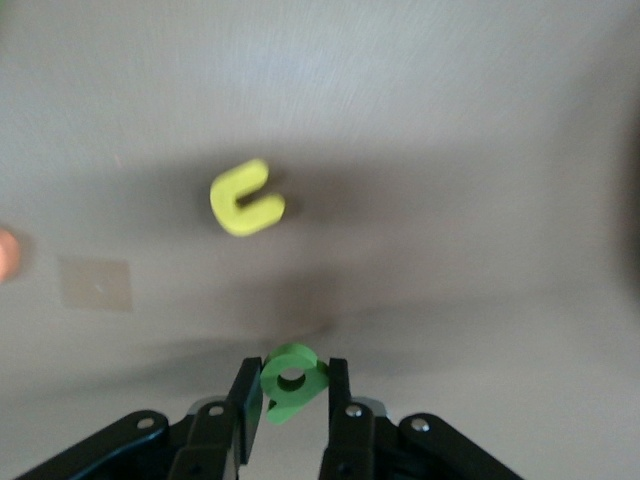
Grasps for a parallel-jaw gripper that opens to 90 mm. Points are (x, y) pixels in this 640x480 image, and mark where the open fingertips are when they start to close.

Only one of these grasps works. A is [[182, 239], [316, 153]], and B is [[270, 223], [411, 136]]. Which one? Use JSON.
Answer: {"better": "A", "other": "finger_hits_object"}

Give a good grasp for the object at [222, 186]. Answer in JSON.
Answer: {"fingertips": [[195, 224], [301, 170]]}

